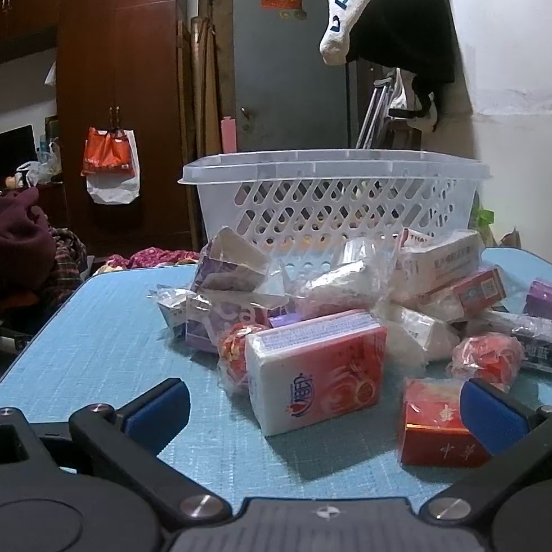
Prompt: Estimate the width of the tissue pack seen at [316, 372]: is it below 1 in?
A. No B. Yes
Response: A. No

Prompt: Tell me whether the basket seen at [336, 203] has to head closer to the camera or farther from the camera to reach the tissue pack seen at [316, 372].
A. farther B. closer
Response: B. closer

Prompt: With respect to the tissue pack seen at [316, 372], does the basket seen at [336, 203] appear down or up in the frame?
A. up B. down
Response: A. up

